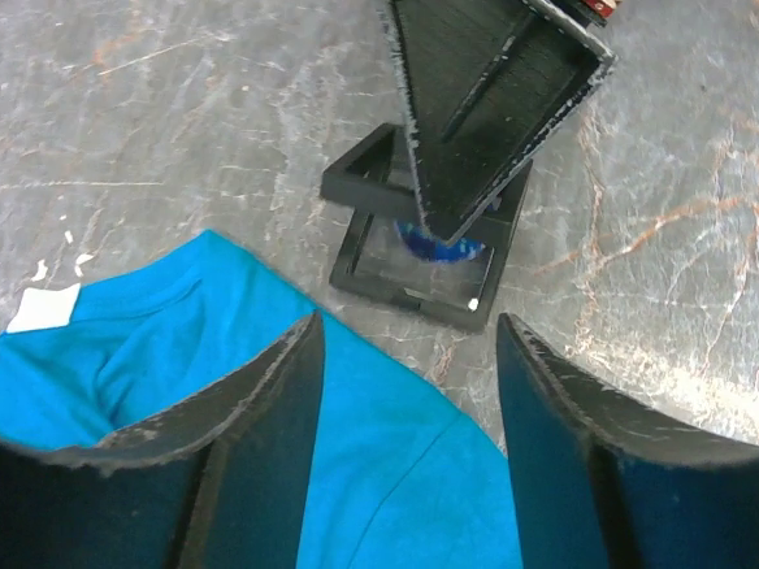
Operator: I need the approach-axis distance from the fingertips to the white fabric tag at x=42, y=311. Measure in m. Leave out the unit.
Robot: 0.062
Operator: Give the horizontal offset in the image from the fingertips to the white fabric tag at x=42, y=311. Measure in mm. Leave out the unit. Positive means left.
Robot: +168
